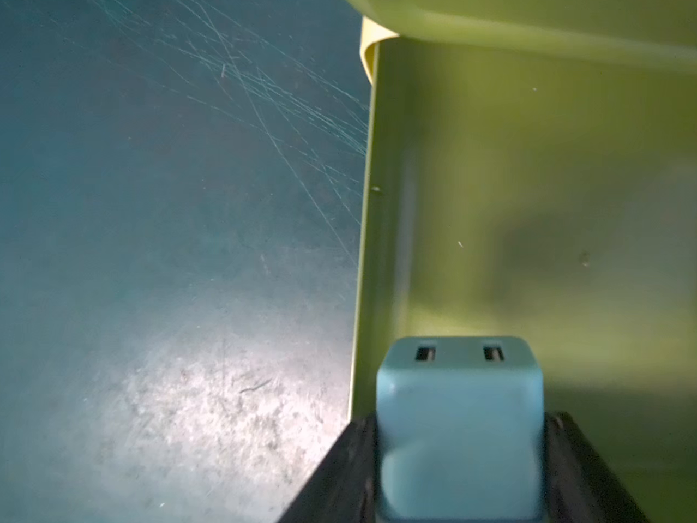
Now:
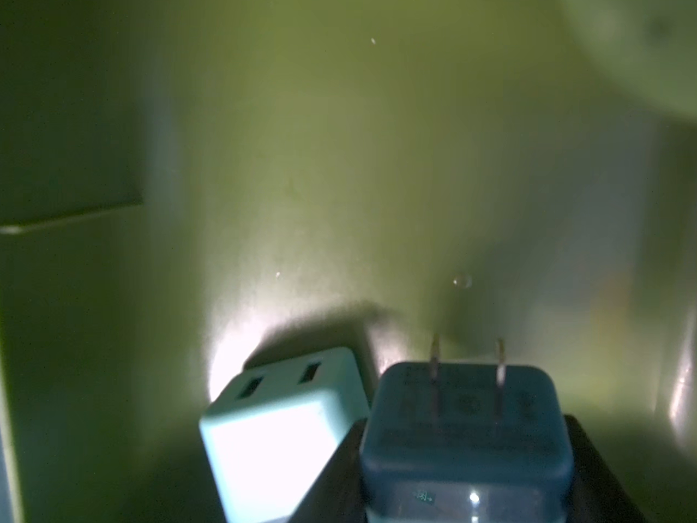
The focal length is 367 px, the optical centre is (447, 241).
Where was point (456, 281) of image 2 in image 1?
[582, 262]
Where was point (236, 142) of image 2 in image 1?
[442, 158]
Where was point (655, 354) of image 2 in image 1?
out of view
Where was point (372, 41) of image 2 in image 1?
[533, 97]
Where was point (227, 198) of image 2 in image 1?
[431, 195]
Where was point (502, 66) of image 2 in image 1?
[614, 114]
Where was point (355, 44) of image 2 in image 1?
[522, 98]
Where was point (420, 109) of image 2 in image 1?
[561, 140]
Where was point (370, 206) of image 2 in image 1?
[524, 204]
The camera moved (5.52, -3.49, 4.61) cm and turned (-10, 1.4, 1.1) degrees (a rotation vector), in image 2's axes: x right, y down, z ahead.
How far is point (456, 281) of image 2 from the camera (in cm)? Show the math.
Same point in image 1: (582, 262)
Lens distortion: small
Without the rotation = (582, 262) rotated by (10, -1.4, -1.1) degrees = (572, 195)
Disparity in x = 572 − 456 = 116 px
Pixels from centre = 572 − 447 = 125 px
Depth = (focal length × move right − pixels from centre × move ahead) / disparity = (367 × 5.52 − 125 × 4.61) / 116 = (2025.84 − 576.25) / 116 = 1449.59 / 116 = 12.5 cm
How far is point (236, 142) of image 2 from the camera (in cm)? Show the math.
Same point in image 1: (442, 158)
Lens distortion: small
Without the rotation = (442, 158) rotated by (10, -1.4, -1.1) degrees = (430, 87)
Disparity in x = 430 − 236 = 194 px
Pixels from centre = 430 − 447 = -17 px
Depth = (focal length × move right − pixels from centre × move ahead) / disparity = (367 × 5.52 − (-17) × 4.61) / 194 = (2025.84 − (-78.37)) / 194 = 2104.21 / 194 = 10.8 cm
